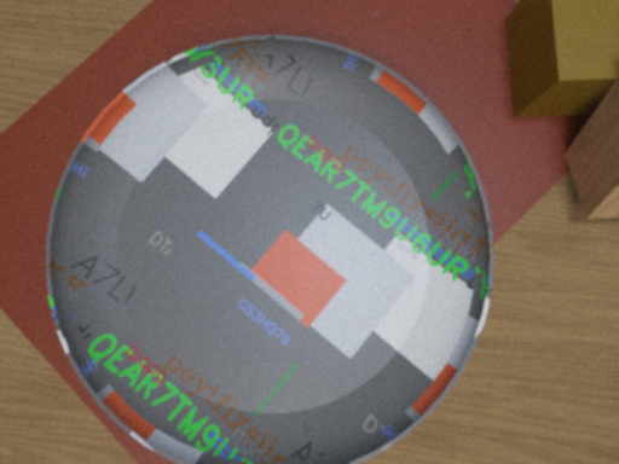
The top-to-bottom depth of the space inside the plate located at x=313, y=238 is 2 cm.
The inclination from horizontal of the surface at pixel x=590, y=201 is 90 deg.
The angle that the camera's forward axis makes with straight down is 6 deg.
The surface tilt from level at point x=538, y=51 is 90 deg.
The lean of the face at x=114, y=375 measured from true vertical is 51 deg.
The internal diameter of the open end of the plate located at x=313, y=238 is 21 cm.
